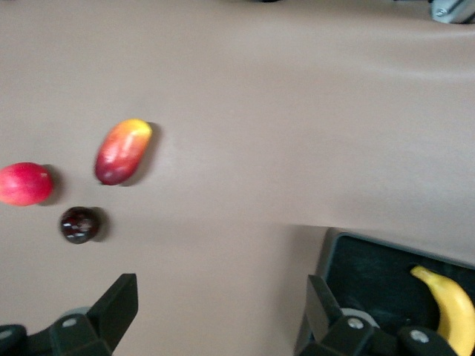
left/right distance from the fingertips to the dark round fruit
9.8 inches left
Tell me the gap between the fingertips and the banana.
about 16.2 inches
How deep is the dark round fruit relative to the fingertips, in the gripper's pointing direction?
about 11.6 inches
